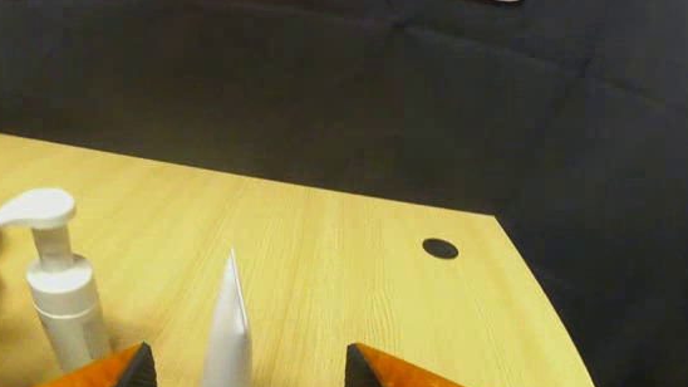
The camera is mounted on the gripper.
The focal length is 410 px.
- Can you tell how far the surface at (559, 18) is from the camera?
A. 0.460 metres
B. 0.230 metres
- A
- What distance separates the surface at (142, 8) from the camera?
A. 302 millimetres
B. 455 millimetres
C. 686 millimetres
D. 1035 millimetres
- B
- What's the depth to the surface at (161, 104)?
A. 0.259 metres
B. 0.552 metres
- B
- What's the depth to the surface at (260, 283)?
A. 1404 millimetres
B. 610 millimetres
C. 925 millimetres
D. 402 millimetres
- D
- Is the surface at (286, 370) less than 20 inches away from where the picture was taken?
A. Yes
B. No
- A
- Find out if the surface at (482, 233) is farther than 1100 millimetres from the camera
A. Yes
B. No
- B
